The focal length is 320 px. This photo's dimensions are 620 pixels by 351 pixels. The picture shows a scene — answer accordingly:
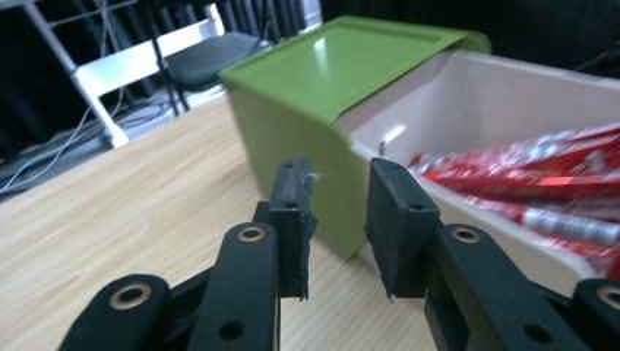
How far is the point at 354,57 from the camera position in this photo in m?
0.230

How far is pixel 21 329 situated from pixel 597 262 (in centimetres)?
37.7

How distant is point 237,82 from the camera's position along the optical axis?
0.750 feet

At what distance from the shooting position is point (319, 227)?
0.247m

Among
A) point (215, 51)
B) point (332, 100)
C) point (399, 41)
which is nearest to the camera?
point (332, 100)

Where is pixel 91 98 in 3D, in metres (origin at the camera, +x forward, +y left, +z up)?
(1.563, 1.086, 0.383)

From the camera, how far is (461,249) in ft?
0.214

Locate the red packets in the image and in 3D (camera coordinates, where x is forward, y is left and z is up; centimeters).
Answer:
(541, 176), at (18.2, -13.4, 0.0)

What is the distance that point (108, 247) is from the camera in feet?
0.976

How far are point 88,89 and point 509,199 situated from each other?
187.8 centimetres

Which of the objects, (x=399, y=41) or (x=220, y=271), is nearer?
(x=220, y=271)

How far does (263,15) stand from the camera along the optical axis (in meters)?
2.036

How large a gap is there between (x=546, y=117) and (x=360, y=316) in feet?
0.592

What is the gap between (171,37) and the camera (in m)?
1.585

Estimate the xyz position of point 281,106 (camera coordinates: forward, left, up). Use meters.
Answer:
(0.193, 0.017, 0.042)

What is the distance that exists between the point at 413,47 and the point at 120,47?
6.296ft

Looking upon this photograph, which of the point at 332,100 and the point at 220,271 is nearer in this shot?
the point at 220,271

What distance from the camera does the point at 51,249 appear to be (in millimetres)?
308
